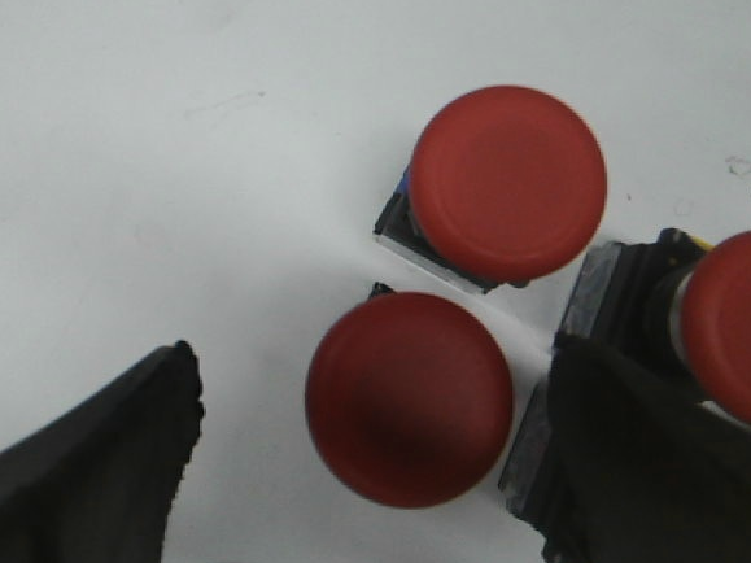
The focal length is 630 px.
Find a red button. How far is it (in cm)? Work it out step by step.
Position in the image: (411, 395)
Opposite edges: (409, 293), (409, 506)
Size in pixels = 506 - 293 = 213 px
Actual size: about 3.8 cm
Depth = focal length * actual size / size in pixels = 630 * 3.8 / 213 = 11.2 cm
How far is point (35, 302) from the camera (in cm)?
18.6
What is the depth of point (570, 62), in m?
0.204
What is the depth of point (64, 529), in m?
0.072
